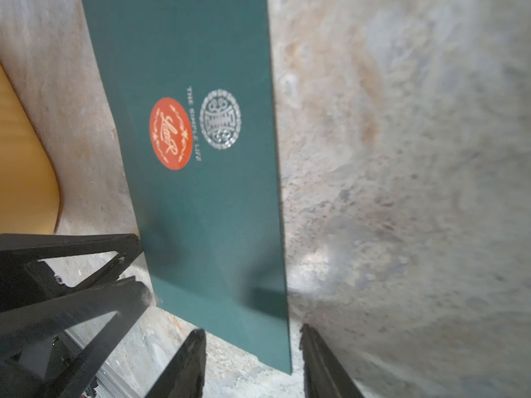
Query: After the wrist spins the camera 360 degrees about its viewing axis, where does the dark green envelope seen at (x=167, y=46) appear, right or left?
(A) left
(B) right
Result: A
Query: If the picture stays fixed, which way must the frame move to put the dark green envelope seen at (x=167, y=46) in the centre, left or right?
(A) right
(B) left
Result: B
